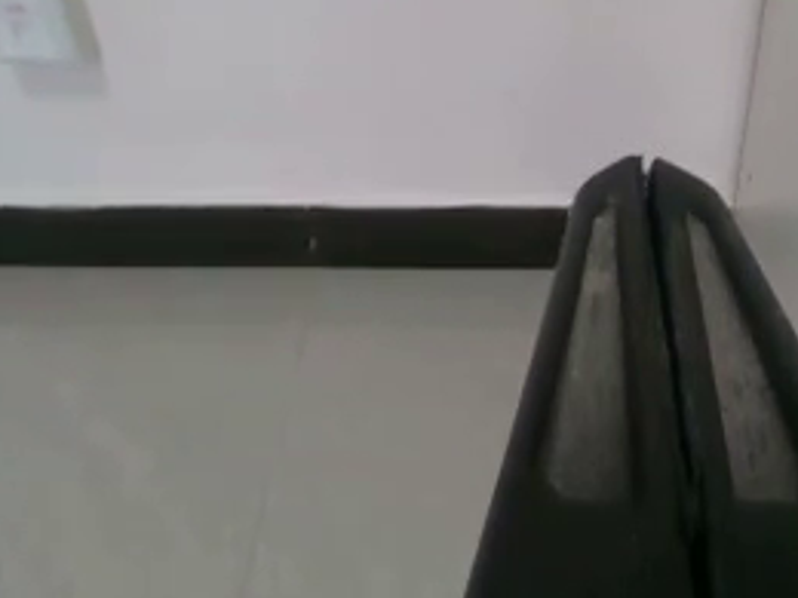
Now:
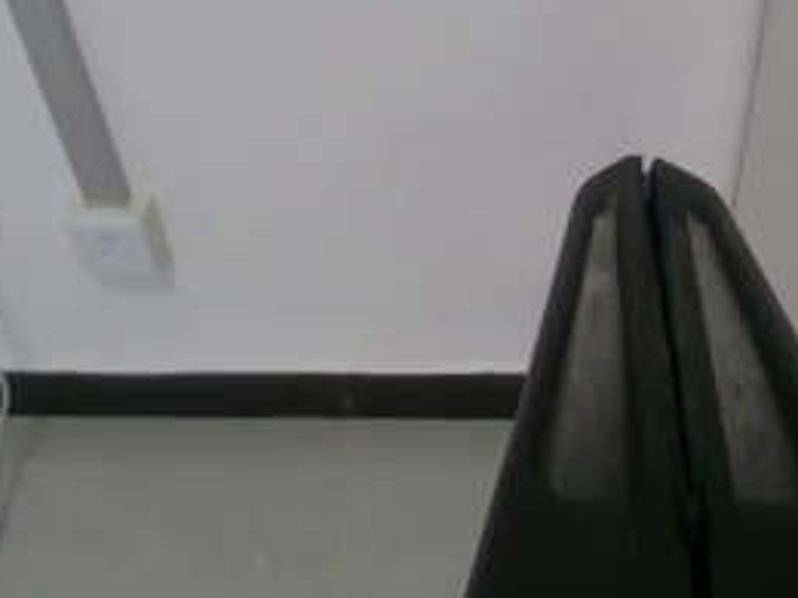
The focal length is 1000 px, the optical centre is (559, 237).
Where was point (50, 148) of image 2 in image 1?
out of view
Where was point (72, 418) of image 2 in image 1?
out of view
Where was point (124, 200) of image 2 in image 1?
out of view
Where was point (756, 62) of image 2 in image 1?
out of view
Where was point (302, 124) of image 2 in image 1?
out of view
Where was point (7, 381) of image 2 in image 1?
out of view
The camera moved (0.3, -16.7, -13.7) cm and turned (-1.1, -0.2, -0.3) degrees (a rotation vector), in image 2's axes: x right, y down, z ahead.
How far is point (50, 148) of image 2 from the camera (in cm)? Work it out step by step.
In image 1: out of view, so can't triangulate
Estimated depth ≈ 75.7 cm
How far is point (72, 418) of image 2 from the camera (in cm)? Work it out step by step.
In image 1: out of view, so can't triangulate
Estimated depth ≈ 95.4 cm
